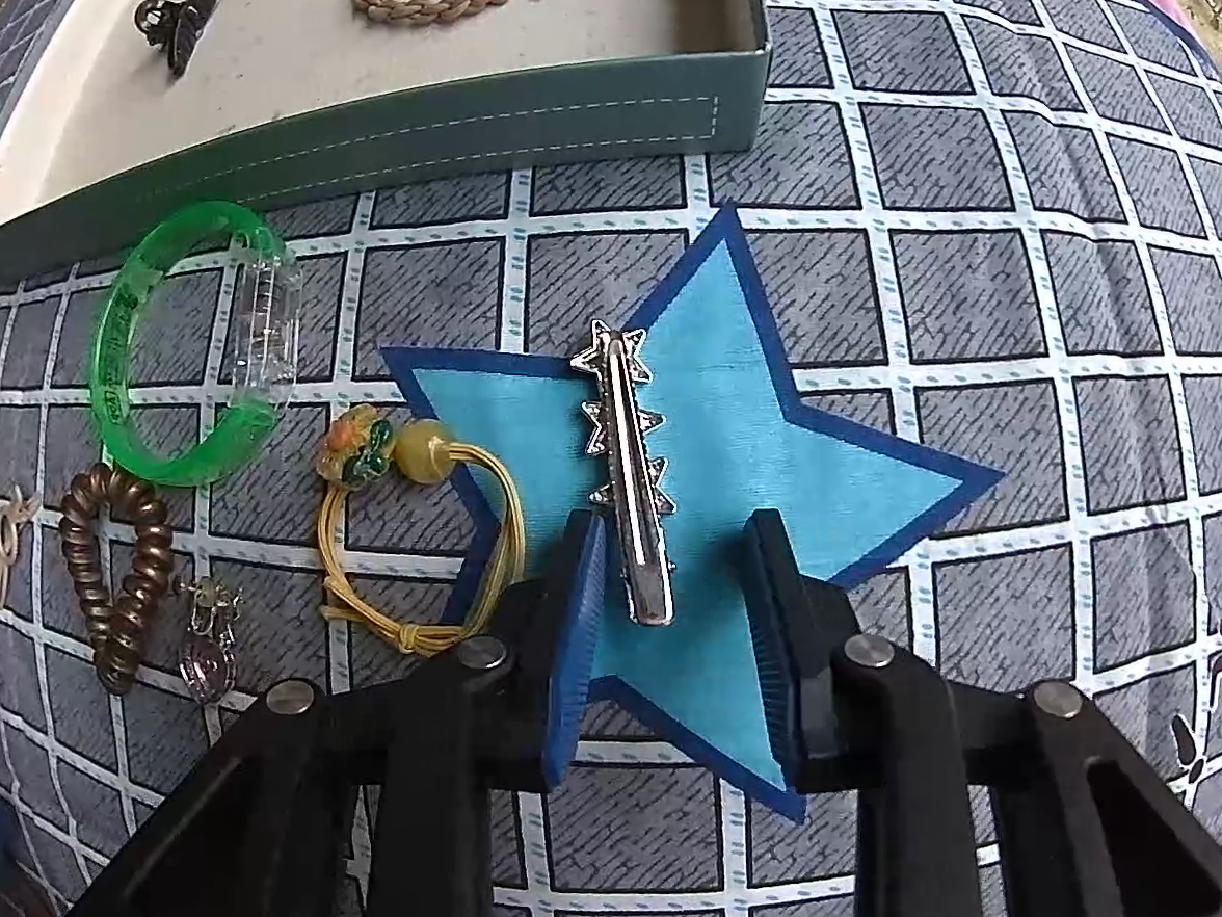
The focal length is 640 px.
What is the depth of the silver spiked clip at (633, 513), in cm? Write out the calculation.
Actual size ≈ 6.4 cm
Opposite edges: (607, 326), (650, 625)
Size in pixels = sqrt((650 - 607)^2 + (625 - 326)^2) = 302 px
Depth = focal length * actual size / size in pixels = 640 * 6.4 / 302 = 13.6 cm
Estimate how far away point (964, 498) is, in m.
0.130
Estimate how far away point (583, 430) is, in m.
0.135
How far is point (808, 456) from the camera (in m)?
0.133
